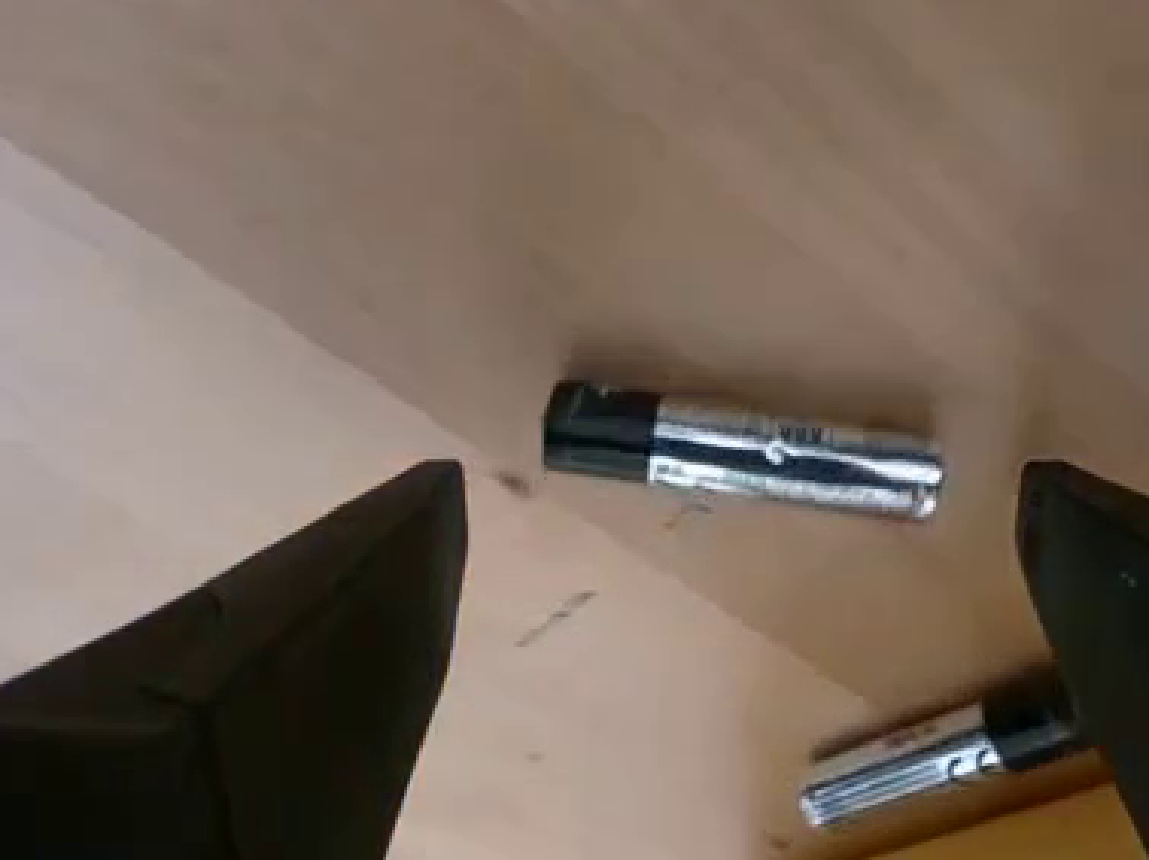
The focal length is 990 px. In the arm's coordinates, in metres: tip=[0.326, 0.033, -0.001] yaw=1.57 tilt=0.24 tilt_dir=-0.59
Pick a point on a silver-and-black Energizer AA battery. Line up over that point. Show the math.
Silver-and-black Energizer AA battery: at (624, 436)
Where the gripper would land: (769, 480)
Error right in the picture ≈ -0.017 m
Error up in the picture ≈ 0.005 m
Picture right, in the arm's axes = (cos(yaw), sin(yaw)) = (cos(1.57), sin(1.57)) = (0.001, 1.000)
Picture up, in the arm's axes = (-sin(yaw), cos(yaw)) = (-1.000, 0.001)
Move = error right * picture right + error up * picture up = -0.017 * (0.001, 1.000) + 0.005 * (-1.000, 0.001) = (-0.005, -0.017) m
New position = tip + move = (0.326, 0.033) + (-0.005, -0.017) = (0.321, 0.016) m
Distance to move = sqrt((-0.005)^2 + (-0.017)^2) = 0.018 m
Lined up before the move (within 0.02 m)? 0.018 < 0.02, so yes
